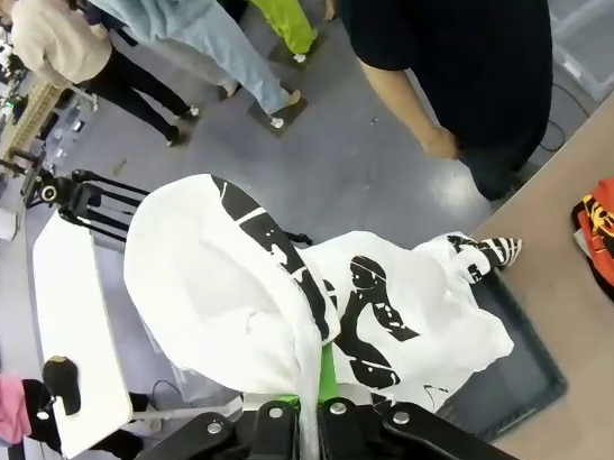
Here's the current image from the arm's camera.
Q: I need to know which of the point at 603,193 and the point at 55,109 is farther from the camera.
A: point at 55,109
Q: Camera distance of the point at 326,109 in metres?
A: 2.20
Q: what is distance of the point at 140,343 to the camera
Use metres.
A: 2.49
Q: Please report the distance between the lens and the point at 584,1. Use metres.
A: 1.52
Q: What's the as-the-crow-flies distance from the point at 603,193 to the point at 304,187 in metres?
A: 1.64
Q: Tell me how far into the scene the point at 385,145 sits, measured from the camera. Use metres.
A: 1.95
Q: For this image, determine the depth of the point at 304,187. Use metres.
A: 2.13
